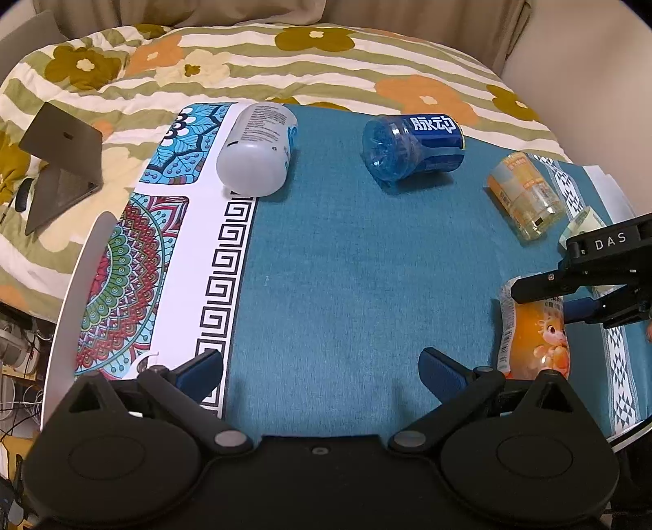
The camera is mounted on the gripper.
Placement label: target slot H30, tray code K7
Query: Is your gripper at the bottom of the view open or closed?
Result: It is open.
Query: Which of the flowered blanket @ (244, 65) and the cloth @ (346, 285) is at the front, depth-wise? Reply in plain English.
Result: In the comparison between the flowered blanket @ (244, 65) and the cloth @ (346, 285), the closer to the camera is the cloth.
Query: distance camera pixel (247, 213)
A rough figure will do. Reply in plain English.
Result: The depth of pixel (247, 213) is 25 centimetres.
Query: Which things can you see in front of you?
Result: I can see a white bottle, a blue-labelled bottle, a clear bottle with an orange label, an orange package, a blue mat, a flowered blanket and black gripper parts.
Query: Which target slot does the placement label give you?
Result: Slot H30
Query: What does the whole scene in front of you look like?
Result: A blue mat with a patterned border lies in front of a bed or similar surface covered with a flowered, striped blanket. Several bottles and an orange package rest on the mat. A black gripper fills the bottom of the view, and another black arm marked PIKAS reaches in from the right.
